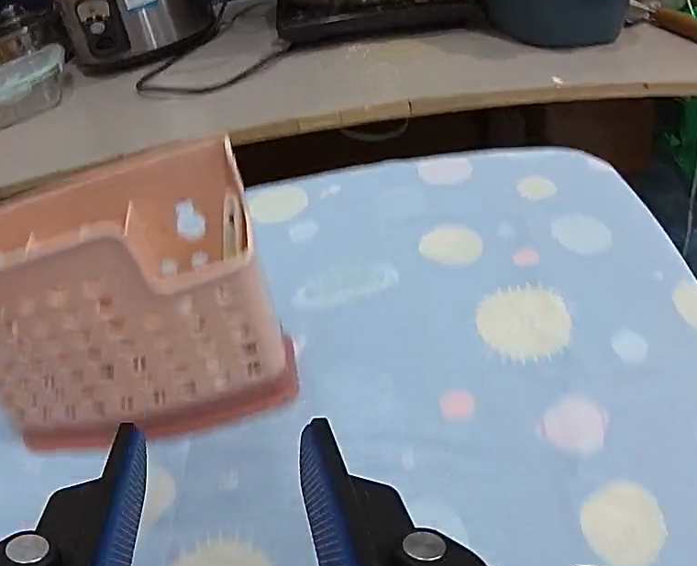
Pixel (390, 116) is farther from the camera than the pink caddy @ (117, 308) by 30.7 centimetres.
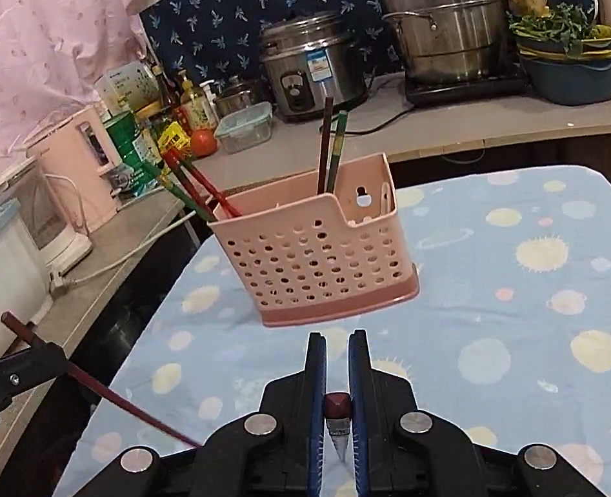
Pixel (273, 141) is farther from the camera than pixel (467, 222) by 45.9 centimetres.
